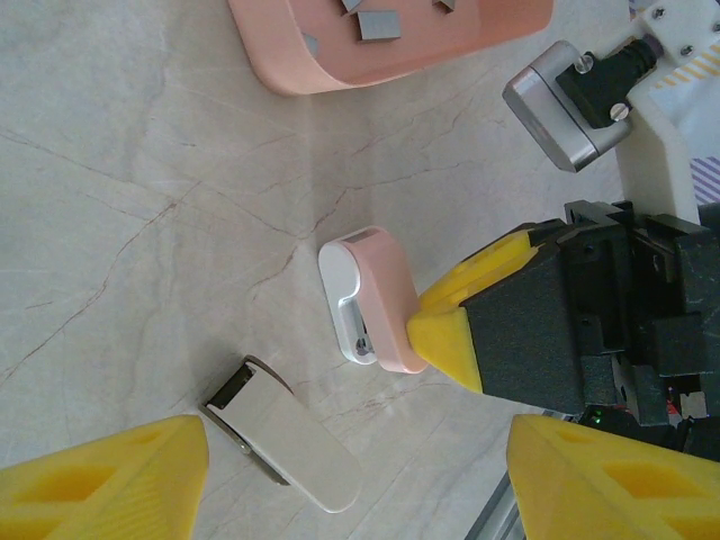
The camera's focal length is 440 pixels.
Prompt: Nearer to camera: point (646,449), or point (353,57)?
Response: point (646,449)

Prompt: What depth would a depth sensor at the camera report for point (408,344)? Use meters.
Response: 0.188

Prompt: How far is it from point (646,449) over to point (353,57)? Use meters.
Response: 0.194

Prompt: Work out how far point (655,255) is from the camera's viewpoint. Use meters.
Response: 0.132

